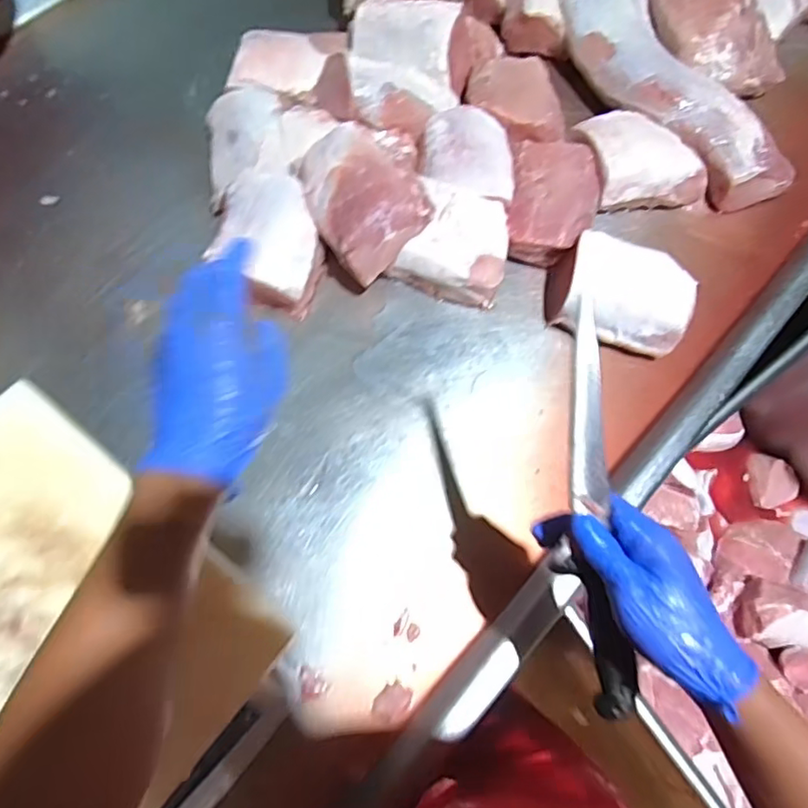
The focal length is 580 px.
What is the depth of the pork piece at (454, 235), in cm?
70.5
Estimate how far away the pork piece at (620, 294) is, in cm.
67.9
